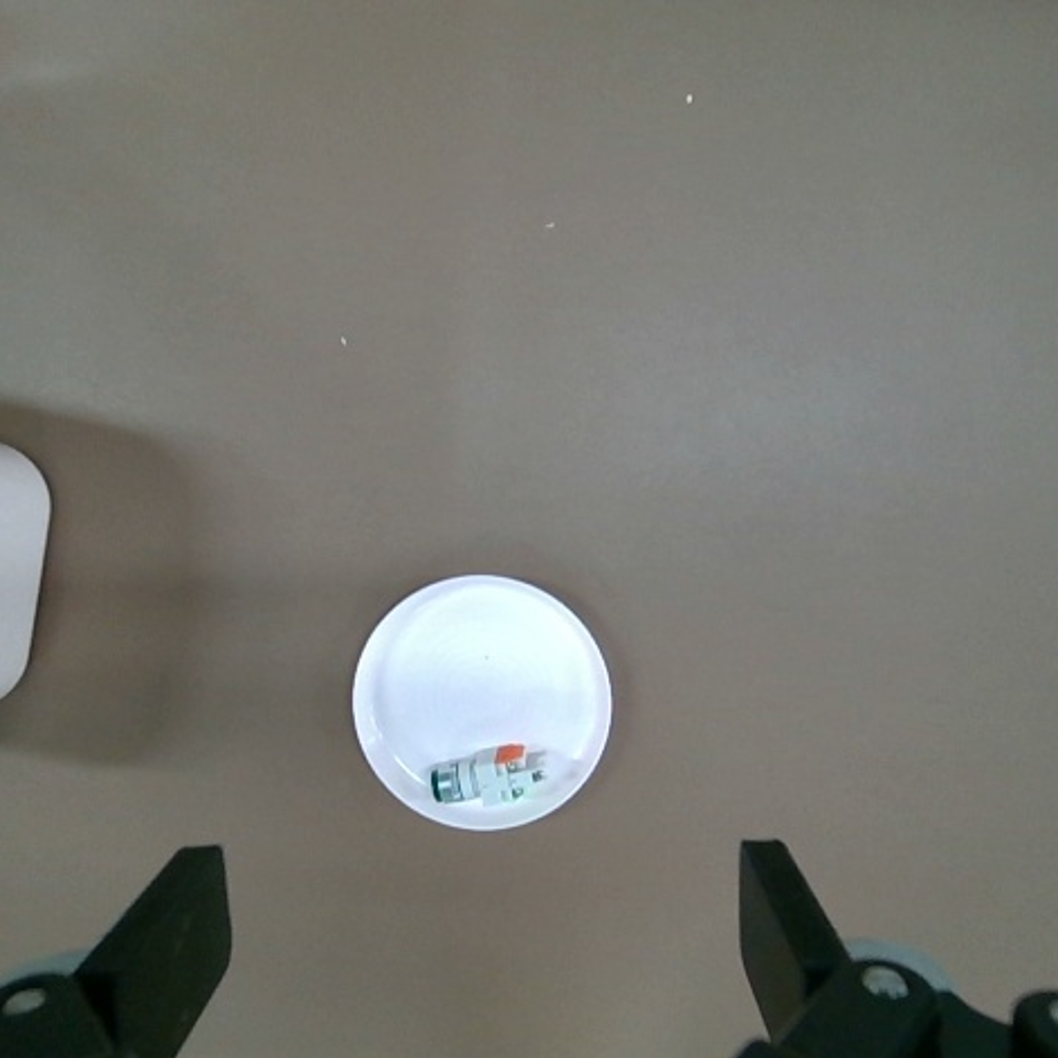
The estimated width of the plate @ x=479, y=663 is 0.183 meters.
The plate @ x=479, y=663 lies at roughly 0.627 meters from the camera.
